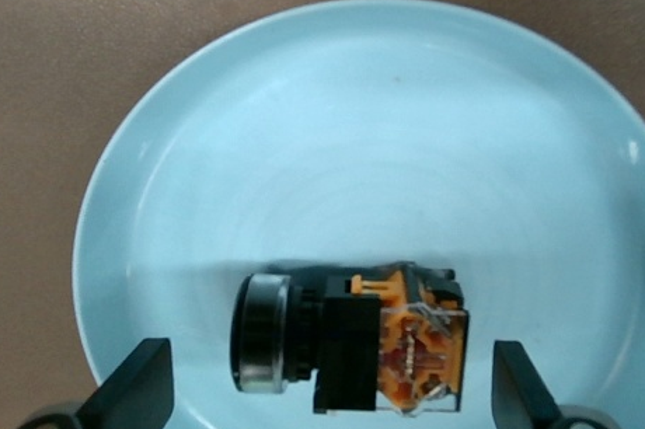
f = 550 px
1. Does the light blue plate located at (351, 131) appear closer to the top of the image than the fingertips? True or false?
true
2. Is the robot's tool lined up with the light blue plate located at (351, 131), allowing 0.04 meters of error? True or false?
false
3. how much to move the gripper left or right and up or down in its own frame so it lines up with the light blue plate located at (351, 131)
0.006 meters to the right / 0.072 meters up
